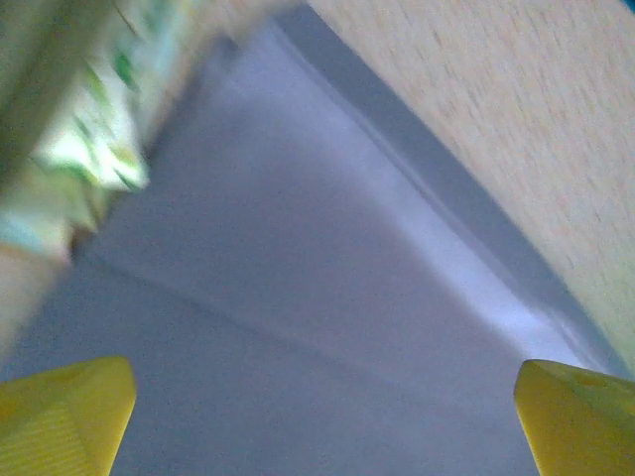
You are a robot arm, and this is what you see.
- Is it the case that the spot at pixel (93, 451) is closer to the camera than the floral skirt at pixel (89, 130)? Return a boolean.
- True
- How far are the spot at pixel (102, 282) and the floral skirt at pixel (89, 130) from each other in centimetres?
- ~7.4 centimetres
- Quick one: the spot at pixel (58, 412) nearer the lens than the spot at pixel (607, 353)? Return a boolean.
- True
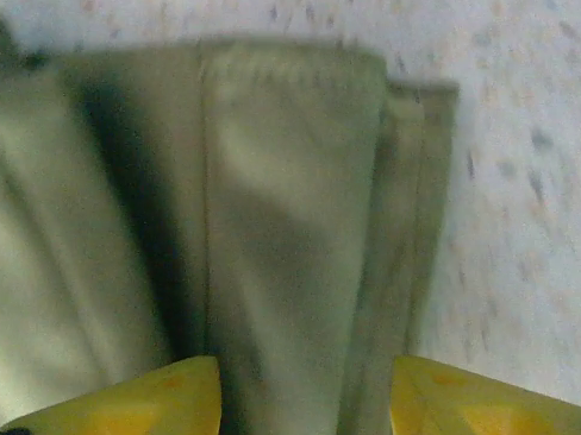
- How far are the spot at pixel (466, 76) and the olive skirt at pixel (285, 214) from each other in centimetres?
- ~5.0 centimetres
